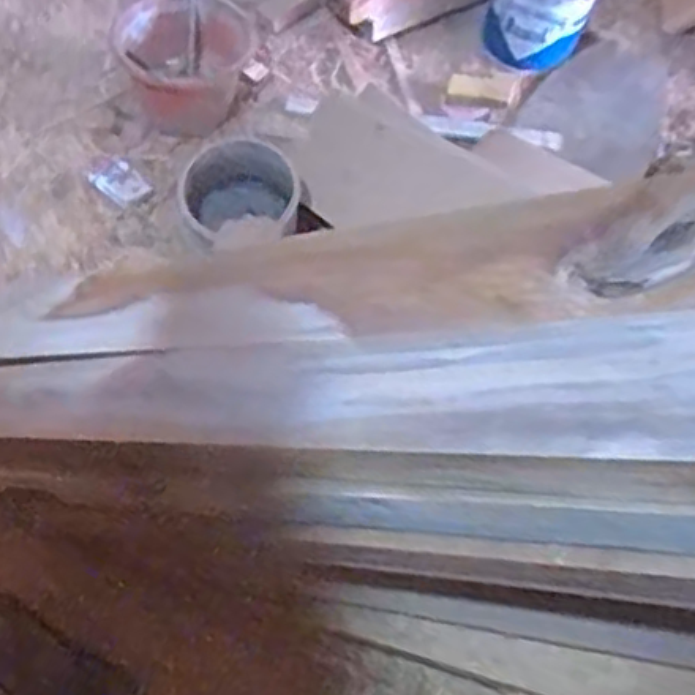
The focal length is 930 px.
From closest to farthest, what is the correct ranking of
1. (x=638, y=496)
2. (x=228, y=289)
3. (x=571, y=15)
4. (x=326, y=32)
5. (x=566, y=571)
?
(x=638, y=496), (x=566, y=571), (x=228, y=289), (x=571, y=15), (x=326, y=32)

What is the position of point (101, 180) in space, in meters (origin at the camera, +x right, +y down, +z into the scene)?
(-0.421, -0.285, 1.546)

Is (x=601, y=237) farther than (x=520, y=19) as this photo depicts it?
No

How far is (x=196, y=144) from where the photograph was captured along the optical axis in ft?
5.20

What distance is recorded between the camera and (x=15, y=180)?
1549 mm

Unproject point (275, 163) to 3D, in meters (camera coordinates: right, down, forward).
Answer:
(-0.119, -0.297, 1.489)

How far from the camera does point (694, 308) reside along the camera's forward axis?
631 millimetres

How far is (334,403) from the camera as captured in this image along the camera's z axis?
77.7 cm

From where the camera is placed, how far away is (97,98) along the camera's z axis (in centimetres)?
167.8

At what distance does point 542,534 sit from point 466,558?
0.297 ft

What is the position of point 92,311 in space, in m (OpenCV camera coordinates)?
(-0.327, -0.045, 1.158)

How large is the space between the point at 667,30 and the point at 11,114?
1213mm

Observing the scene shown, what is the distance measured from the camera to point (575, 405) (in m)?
0.63

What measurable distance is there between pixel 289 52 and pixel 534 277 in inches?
45.46

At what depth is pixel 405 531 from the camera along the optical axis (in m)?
0.79

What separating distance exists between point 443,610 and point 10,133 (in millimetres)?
1141

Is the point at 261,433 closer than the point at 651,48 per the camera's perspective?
Yes

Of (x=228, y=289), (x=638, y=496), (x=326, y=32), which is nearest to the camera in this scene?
(x=638, y=496)

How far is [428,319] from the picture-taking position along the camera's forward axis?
79.7 cm

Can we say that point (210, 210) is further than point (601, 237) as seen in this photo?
Yes

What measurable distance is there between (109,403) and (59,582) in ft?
1.25

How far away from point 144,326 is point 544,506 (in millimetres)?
559

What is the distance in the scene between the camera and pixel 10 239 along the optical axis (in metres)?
1.49
